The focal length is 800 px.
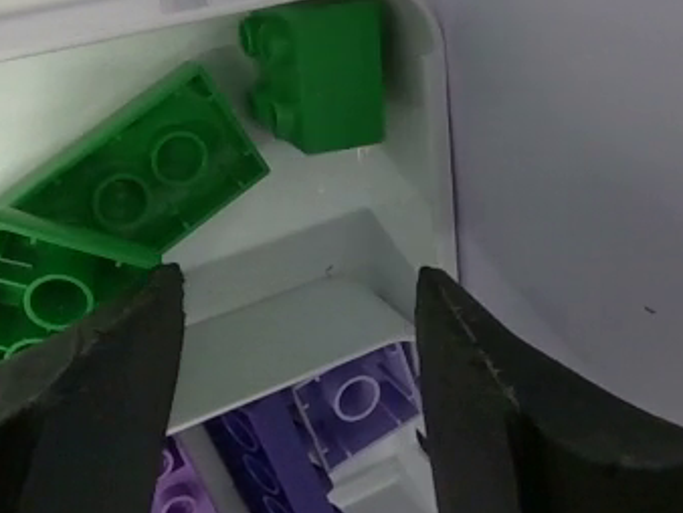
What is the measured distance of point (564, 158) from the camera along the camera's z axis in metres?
0.143

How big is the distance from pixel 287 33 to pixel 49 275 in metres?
0.068

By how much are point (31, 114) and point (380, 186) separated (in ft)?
0.282

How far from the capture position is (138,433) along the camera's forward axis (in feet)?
0.391

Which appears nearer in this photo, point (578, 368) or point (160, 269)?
point (160, 269)

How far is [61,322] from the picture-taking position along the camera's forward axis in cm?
15.9

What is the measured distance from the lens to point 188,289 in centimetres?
20.3

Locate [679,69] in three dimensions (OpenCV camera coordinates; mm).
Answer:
(49, -27, 113)

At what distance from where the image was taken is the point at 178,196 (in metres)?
0.175

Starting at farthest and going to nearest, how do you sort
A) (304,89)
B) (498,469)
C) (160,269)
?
1. (304,89)
2. (160,269)
3. (498,469)

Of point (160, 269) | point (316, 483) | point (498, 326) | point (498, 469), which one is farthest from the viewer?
point (316, 483)

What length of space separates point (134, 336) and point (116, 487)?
2.1cm

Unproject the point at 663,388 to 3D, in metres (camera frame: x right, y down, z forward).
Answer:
(0.056, 0.023, 0.141)

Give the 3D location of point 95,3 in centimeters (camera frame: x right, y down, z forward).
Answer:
(-5.3, -5.5, 16.6)

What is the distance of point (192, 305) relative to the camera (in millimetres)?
206

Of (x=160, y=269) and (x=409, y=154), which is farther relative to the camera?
(x=409, y=154)

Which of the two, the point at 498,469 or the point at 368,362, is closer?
the point at 498,469

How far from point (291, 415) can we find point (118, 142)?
0.080 meters

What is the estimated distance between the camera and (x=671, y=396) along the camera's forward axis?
0.458ft

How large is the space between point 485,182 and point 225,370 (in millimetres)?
75

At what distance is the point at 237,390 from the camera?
0.183 metres

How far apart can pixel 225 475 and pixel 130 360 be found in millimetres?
117

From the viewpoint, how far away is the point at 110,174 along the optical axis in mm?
167
